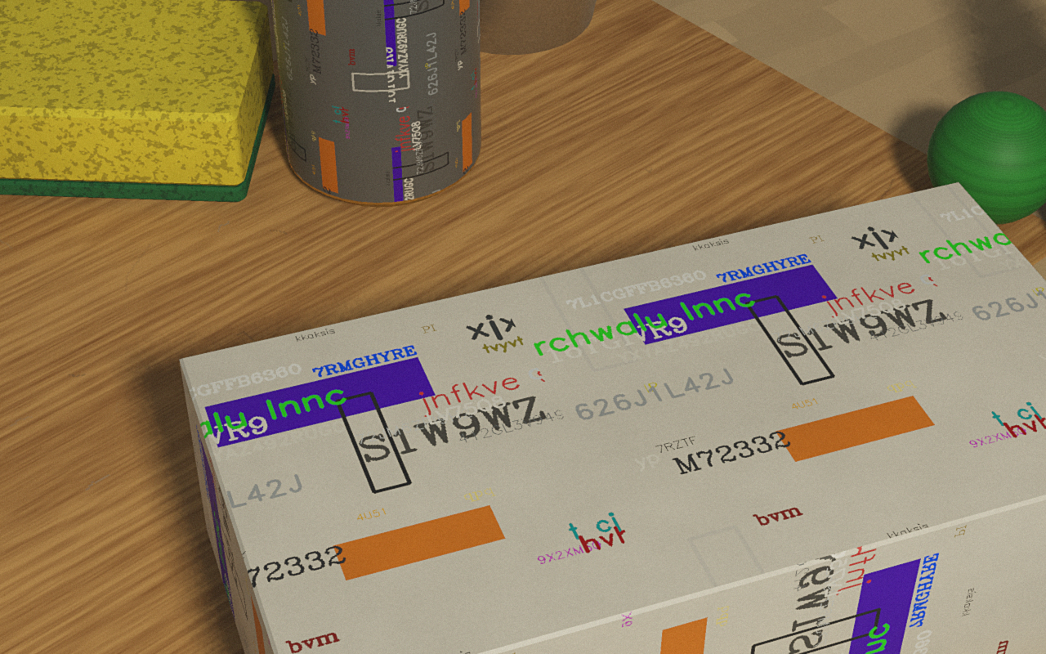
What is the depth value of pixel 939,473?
Around 42.8 cm.
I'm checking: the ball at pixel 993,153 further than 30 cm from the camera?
Yes.
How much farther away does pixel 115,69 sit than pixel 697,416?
Around 16.3 cm.
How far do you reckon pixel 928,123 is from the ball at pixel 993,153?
Around 7.5 cm.
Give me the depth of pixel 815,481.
Around 42.6 cm.
